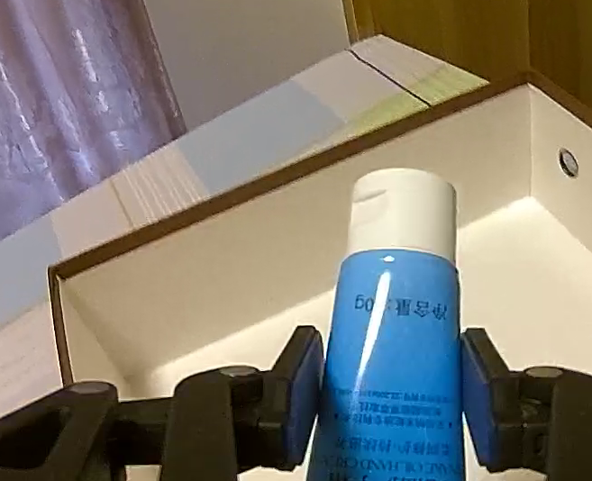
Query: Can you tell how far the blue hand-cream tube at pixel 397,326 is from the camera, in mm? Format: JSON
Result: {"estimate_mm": 136}
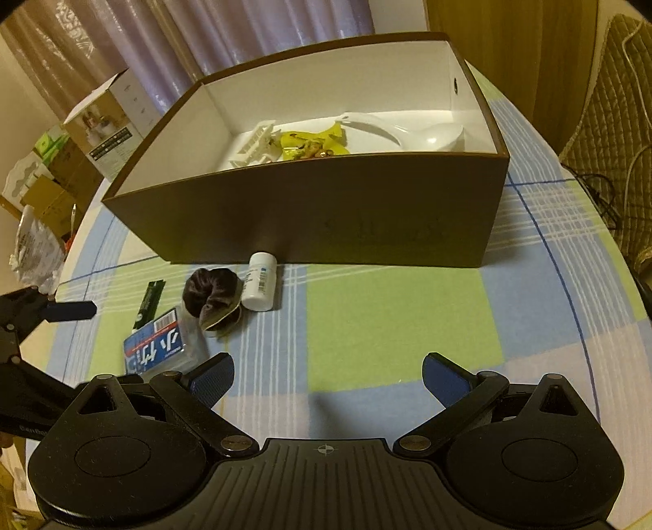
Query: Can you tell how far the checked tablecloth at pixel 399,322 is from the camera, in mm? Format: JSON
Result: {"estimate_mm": 229}
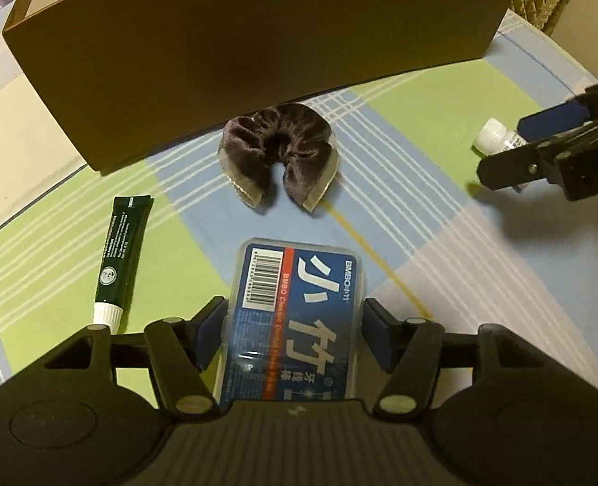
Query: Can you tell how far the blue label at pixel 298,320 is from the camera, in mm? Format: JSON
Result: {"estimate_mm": 134}
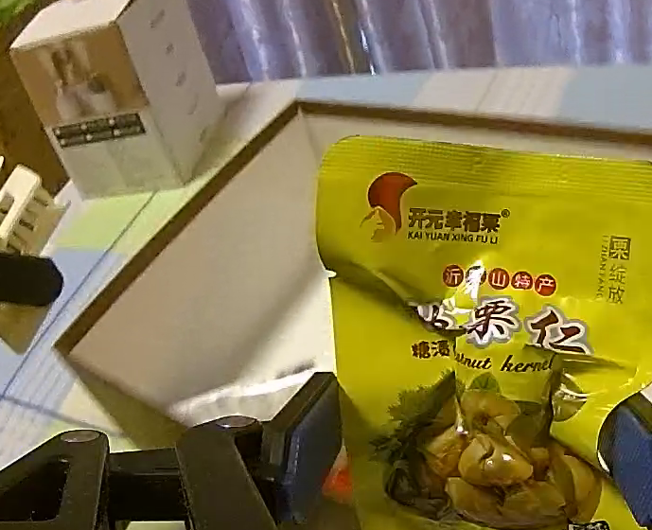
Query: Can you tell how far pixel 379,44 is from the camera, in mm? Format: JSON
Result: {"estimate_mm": 1652}
